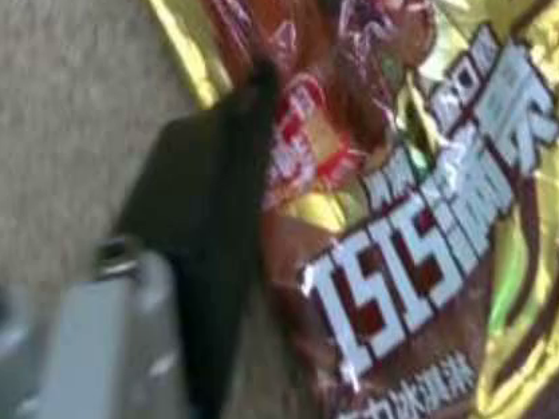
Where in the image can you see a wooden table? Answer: Wooden table not visible
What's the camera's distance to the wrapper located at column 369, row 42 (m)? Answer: 0.127
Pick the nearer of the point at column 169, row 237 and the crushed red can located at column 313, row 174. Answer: Not visible
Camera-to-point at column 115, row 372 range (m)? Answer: 0.070
